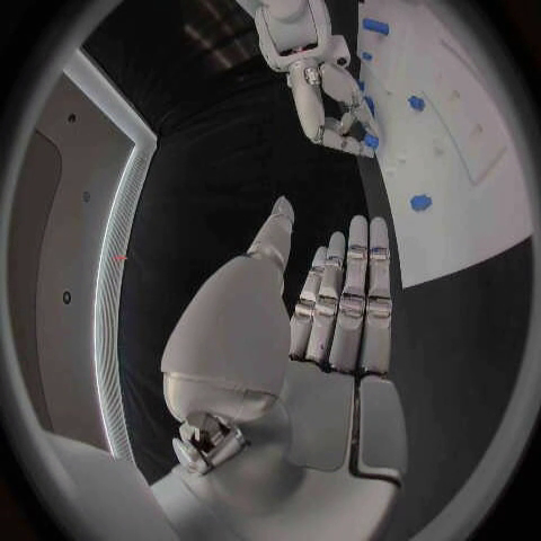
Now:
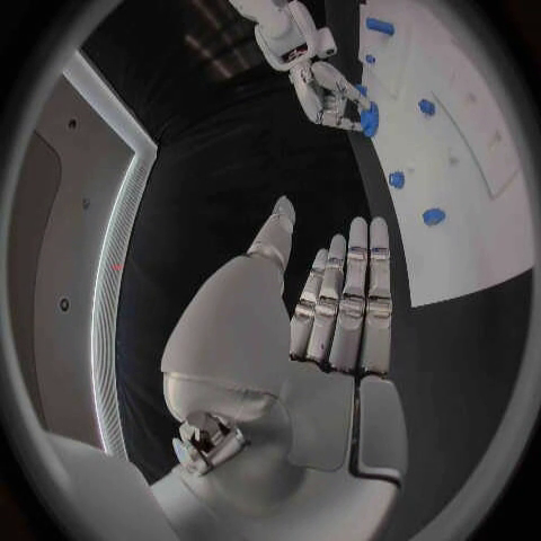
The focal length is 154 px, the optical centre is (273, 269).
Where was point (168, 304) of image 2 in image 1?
[169, 293]
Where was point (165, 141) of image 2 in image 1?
[164, 132]
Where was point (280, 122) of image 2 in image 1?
[279, 113]
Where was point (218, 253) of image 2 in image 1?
[218, 241]
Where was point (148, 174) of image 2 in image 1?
[148, 165]
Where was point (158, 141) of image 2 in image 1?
[158, 132]
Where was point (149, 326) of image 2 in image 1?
[150, 315]
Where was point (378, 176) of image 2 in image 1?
[373, 167]
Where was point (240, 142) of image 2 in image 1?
[240, 133]
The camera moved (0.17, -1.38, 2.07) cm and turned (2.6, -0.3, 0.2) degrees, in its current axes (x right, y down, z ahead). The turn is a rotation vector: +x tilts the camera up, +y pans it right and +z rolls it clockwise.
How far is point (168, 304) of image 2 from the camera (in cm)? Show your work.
Same point in image 1: (169, 293)
Lens distortion: too large to triangulate
Depth by eye: about 78.4 cm
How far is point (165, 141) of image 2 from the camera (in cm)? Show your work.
Same point in image 1: (164, 132)
Lens distortion: too large to triangulate
Depth by eye: about 127.1 cm
